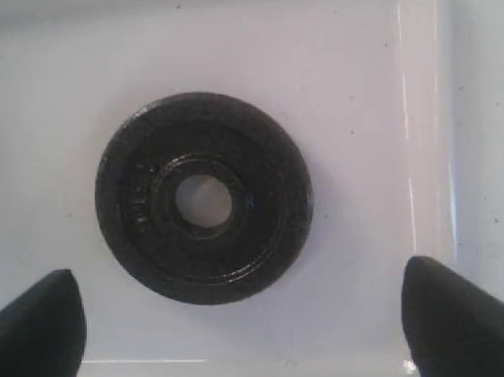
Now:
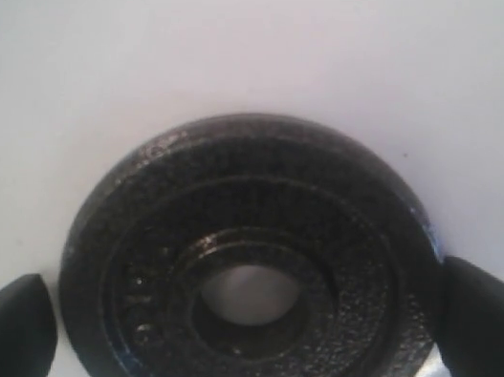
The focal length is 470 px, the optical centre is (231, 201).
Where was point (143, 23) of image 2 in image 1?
[143, 73]
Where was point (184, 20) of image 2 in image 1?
[163, 71]
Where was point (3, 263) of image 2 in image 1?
[66, 210]
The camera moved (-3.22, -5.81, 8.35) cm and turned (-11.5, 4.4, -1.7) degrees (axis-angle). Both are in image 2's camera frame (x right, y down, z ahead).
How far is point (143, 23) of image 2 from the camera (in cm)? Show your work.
Match in image 1: (143, 73)
Lens distortion: small
Without the rotation = (143, 73) rotated by (11.5, -4.4, 1.7) degrees = (102, -43)
Disparity in y = -43 - 23 = -66 px
Pixels from centre = -43 - 201 = -244 px
Depth = (focal length × move down - pixels from centre × move ahead) / disparity = (470 × (-5.81) - (-244) × 8.35) / (-66) = (-2730.7 - (-2037.4)) / (-66) = -693.3 / (-66) = 10.5 cm
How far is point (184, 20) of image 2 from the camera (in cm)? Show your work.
Match in image 1: (163, 71)
Lens distortion: small
Without the rotation = (163, 71) rotated by (11.5, -4.4, 1.7) degrees = (124, -44)
Disparity in y = -44 - 20 = -64 px
Pixels from centre = -44 - 201 = -245 px
Depth = (focal length × move down - pixels from centre × move ahead) / disparity = (470 × (-5.81) - (-245) × 8.35) / (-64) = (-2730.7 - (-2045.75)) / (-64) = -684.95 / (-64) = 10.7 cm
